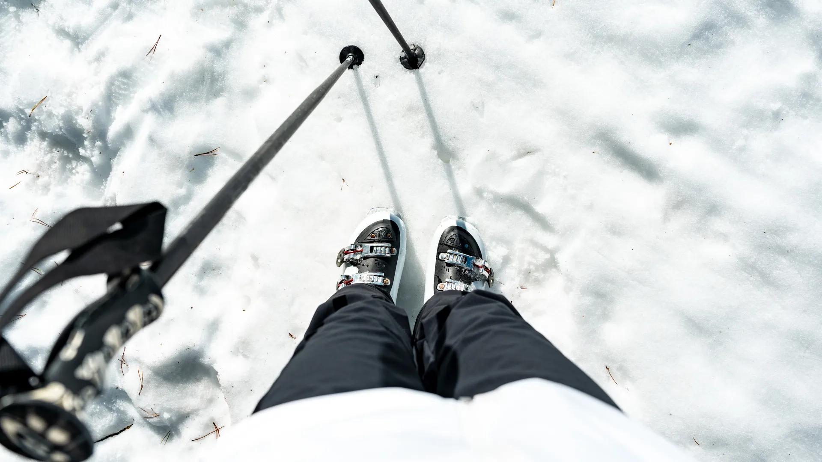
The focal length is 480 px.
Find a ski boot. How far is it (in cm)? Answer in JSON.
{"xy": [375, 252], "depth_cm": 98.8}
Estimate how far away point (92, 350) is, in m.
0.410
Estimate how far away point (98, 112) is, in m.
1.054
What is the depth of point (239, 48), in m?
1.053
